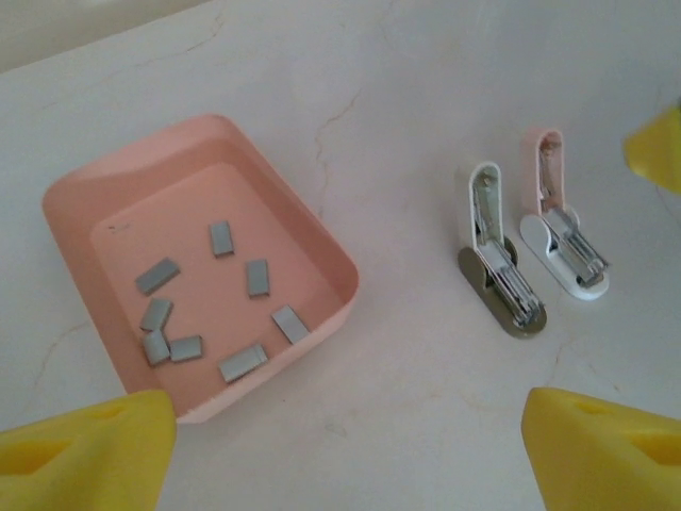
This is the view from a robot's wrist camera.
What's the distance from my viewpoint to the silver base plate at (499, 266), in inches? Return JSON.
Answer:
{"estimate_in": 10.1}
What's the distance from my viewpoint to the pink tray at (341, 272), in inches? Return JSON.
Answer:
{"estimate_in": 10.0}
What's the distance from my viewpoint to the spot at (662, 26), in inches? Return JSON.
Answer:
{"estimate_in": 16.7}
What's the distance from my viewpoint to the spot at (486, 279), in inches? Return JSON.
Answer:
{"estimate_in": 10.2}
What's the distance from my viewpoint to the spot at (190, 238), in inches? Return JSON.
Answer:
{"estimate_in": 11.4}
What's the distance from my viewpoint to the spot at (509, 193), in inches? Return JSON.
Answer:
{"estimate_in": 12.3}
